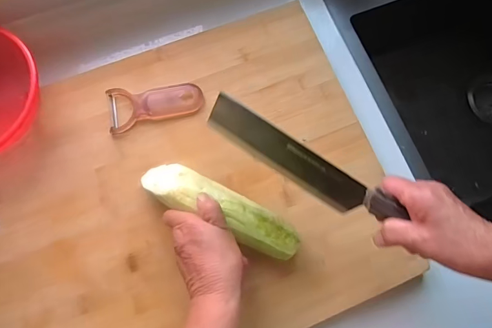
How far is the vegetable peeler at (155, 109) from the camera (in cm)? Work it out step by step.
Edge pixels: (110, 112), (205, 102)
Real size ≈ 12.5 cm
Apparent size = √((205 - 110)² + (112 - 102)²) = 96 px
Focal length ≈ 380 px
Depth = focal length × real size / apparent size = 380 × 12.5 / 96 = 49.5 cm
